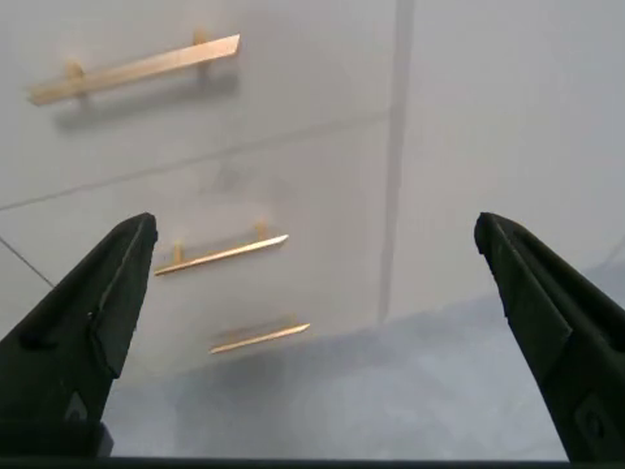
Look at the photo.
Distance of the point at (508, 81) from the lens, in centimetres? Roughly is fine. 42 centimetres.
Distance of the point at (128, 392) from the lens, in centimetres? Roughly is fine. 76 centimetres.
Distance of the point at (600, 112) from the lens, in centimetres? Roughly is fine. 50 centimetres.
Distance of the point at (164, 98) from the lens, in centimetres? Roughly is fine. 33 centimetres.
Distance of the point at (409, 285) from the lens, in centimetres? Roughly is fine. 69 centimetres.
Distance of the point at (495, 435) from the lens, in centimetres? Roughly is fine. 77 centimetres.
